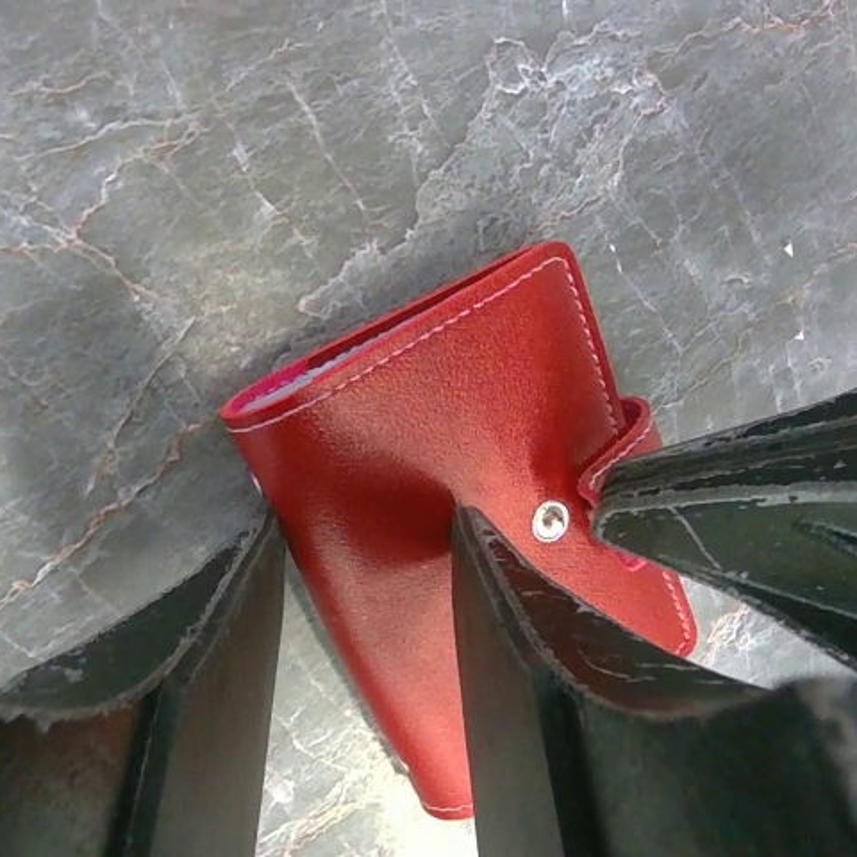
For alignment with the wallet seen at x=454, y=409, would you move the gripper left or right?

right

